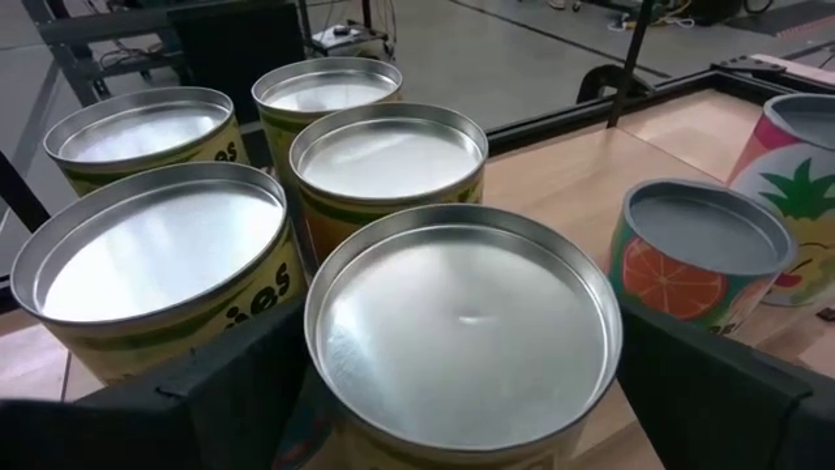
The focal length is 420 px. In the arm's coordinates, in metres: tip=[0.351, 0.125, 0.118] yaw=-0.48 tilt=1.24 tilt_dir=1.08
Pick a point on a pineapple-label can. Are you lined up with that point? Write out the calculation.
Pineapple-label can: pixel (797, 165)
Where the gripper would land, going straight down: (460, 312)
Gap right in the picture ≈ 0.150 m
Gap up in the picture ≈ 0.085 m
Picture right, in the arm's axes = (cos(yaw), sin(yaw)) = (cos(-0.48), sin(-0.48)) = (0.887, -0.462)
Picture up, in the arm's axes = (-sin(yaw), cos(yaw)) = (0.462, 0.887)
Move = gap right × picture right + gap up × picture up = 0.150 × (0.887, -0.462) + 0.085 × (0.462, 0.887) = (0.172, 0.006) m
Goal = tip + move = (0.351, 0.125) + (0.172, 0.006) = (0.523, 0.131) m
Distance to move = √(0.172² + 0.006²) = 0.172 m
Lined up (within 0.02 m)? 0.172 ≥ 0.02, so no
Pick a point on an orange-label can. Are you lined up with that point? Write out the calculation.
Orange-label can: pixel (706, 242)
Where the gripper would land, going straight down: (460, 312)
Gap right in the picture ≈ 0.110 m
Gap up in the picture ≈ 0.063 m
Picture right, in the arm's axes = (cos(yaw), sin(yaw)) = (cos(-0.48), sin(-0.48)) = (0.887, -0.462)
Picture up, in the arm's axes = (-sin(yaw), cos(yaw)) = (0.462, 0.887)
Move = gap right × picture right + gap up × picture up = 0.110 × (0.887, -0.462) + 0.063 × (0.462, 0.887) = (0.127, 0.005) m
Goal = tip + move = (0.351, 0.125) + (0.127, 0.005) = (0.478, 0.130) m
Distance to move = √(0.127² + 0.005²) = 0.127 m
Lined up (within 0.02 m)? 0.127 ≥ 0.02, so no
